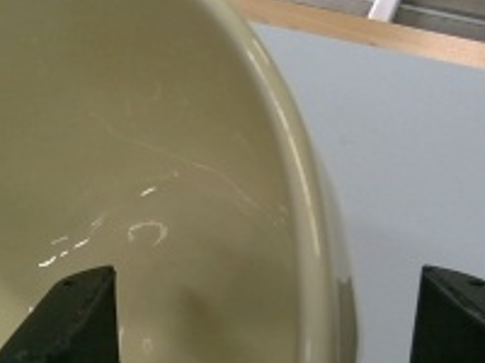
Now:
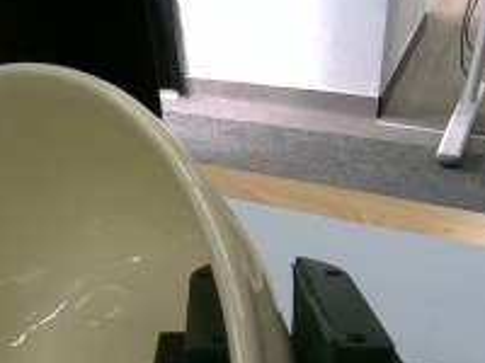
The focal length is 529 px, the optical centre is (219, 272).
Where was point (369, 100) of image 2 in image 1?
out of view
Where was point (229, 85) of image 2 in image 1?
out of view
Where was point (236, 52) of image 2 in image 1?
out of view
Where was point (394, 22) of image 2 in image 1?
out of view
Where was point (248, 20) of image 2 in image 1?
out of view
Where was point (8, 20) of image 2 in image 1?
out of view
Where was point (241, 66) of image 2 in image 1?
out of view
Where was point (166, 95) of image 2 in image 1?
out of view
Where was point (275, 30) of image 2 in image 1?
out of view
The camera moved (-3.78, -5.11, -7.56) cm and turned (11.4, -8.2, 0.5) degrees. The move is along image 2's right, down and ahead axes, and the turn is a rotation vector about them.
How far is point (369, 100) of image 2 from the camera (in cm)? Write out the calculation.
Match in image 1: out of view, so can't triangulate
Depth ≈ 180.2 cm
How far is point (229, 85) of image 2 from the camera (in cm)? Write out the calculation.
Match in image 1: out of view, so can't triangulate
Depth ≈ 200.3 cm
